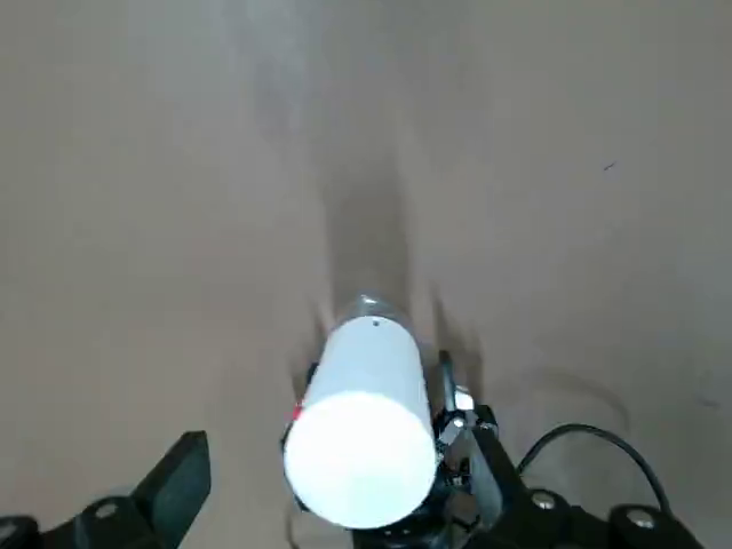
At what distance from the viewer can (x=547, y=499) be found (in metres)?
0.097

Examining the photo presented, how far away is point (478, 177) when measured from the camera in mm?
323

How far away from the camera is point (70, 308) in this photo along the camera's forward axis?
356 mm

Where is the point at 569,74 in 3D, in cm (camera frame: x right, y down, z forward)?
(14.1, -14.1, 30.7)

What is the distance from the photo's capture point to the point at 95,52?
31.8 cm

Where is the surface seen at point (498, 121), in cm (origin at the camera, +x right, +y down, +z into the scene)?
(9.3, -11.0, 31.5)

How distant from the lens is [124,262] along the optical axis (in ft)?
1.137

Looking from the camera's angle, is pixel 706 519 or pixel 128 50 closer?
pixel 128 50

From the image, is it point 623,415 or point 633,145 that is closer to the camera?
point 633,145

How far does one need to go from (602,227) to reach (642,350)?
10.3 centimetres

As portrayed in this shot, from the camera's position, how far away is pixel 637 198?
0.320m

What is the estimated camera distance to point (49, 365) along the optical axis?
1.202 ft

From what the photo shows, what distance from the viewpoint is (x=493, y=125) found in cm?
31.5

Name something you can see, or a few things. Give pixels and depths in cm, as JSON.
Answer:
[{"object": "white lid", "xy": [363, 436], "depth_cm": 16.2}]

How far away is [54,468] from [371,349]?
35.4cm

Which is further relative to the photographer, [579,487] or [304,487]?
[579,487]

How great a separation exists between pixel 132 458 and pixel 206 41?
0.343m

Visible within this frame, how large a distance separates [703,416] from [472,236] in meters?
0.235
